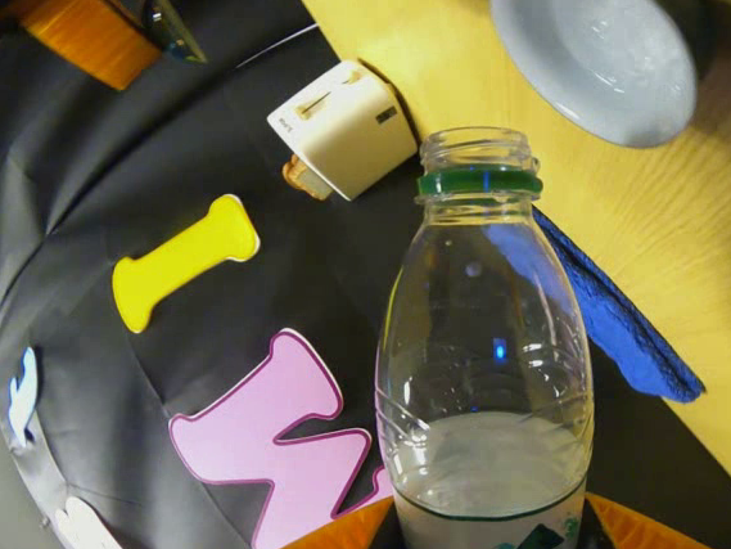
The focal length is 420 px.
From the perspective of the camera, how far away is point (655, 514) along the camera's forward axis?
0.357 metres

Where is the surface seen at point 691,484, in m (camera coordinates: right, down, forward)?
(0.420, 0.326, 0.364)

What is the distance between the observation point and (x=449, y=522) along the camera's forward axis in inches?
3.39

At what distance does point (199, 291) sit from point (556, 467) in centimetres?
67.6

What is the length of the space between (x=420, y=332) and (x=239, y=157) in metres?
0.781

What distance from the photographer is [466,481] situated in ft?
0.280

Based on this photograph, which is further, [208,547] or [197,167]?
[197,167]

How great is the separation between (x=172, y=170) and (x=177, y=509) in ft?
2.364

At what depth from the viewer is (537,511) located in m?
0.080

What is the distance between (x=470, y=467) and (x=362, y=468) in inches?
17.68

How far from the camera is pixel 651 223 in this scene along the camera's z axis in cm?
21.9

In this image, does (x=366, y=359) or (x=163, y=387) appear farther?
(x=163, y=387)

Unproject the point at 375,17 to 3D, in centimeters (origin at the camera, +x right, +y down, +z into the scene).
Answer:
(-1.9, -32.6, 38.5)

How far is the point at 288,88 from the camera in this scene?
0.812 m

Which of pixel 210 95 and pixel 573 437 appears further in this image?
pixel 210 95

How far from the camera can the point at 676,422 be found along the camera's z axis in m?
0.412

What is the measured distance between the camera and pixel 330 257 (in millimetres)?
642

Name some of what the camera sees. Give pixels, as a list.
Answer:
- water bottle [484,397]
